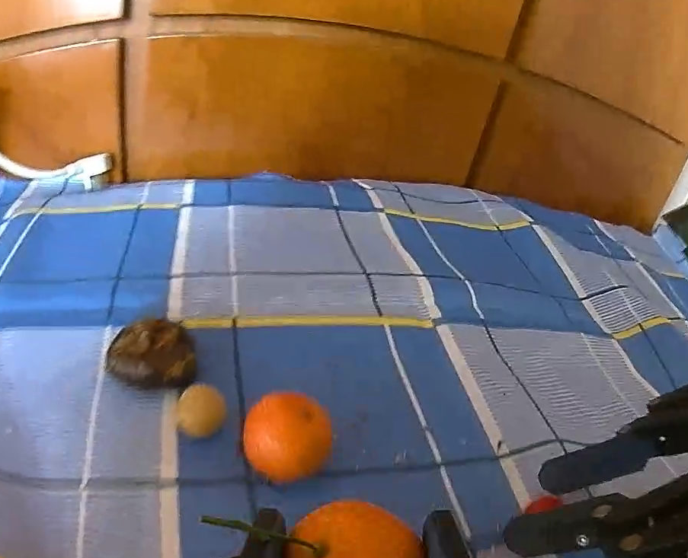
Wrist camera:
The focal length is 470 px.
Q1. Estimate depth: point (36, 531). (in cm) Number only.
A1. 14.4

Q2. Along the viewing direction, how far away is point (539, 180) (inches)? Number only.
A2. 22.7

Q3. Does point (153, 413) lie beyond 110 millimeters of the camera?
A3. Yes.

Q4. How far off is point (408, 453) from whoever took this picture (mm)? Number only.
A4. 223

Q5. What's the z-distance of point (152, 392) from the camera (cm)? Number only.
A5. 22.4

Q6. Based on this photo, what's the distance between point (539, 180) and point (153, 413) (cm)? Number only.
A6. 54.5

